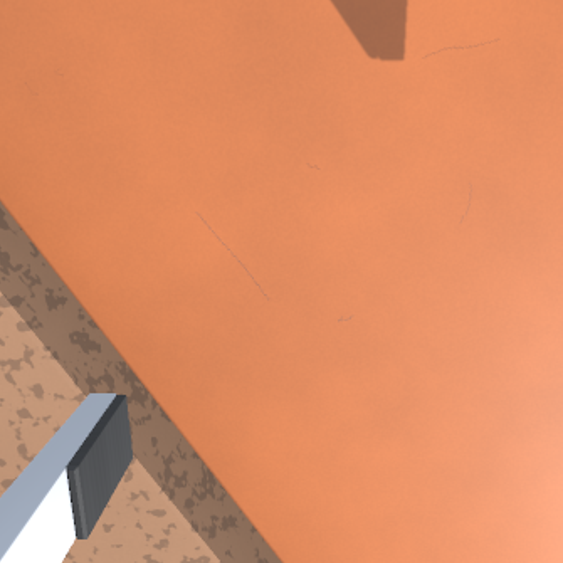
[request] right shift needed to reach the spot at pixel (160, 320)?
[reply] no
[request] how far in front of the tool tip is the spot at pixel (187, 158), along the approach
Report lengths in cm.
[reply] 4.1 cm
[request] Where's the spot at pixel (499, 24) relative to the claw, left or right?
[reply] right
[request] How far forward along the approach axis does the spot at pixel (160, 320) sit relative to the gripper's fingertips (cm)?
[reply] 4.2 cm
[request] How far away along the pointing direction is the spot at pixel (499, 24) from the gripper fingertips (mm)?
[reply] 40 mm
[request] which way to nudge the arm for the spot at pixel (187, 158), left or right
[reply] left
